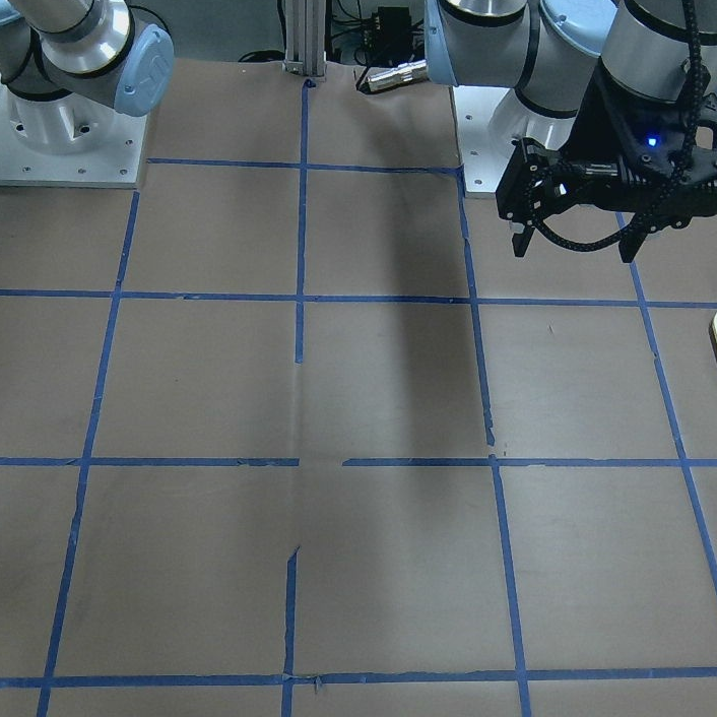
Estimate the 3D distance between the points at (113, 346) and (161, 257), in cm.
15.2
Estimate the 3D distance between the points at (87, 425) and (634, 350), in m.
0.712
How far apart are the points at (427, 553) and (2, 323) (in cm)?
62.1
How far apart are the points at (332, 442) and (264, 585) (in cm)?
18.6
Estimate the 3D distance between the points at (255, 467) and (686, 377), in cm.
57.6
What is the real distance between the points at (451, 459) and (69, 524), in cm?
44.9
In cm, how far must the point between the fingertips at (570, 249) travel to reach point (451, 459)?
34.4
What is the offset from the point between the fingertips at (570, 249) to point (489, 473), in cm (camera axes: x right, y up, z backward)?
-2.0, -23.3, -25.8
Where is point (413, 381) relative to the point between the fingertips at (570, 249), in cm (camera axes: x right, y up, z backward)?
-10.7, -12.3, -30.9
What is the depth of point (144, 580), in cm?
77.2
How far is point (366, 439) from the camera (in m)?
0.868
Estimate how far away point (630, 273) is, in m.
1.018
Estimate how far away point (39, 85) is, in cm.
97.4
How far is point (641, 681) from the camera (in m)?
0.746
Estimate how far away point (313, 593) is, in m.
0.776
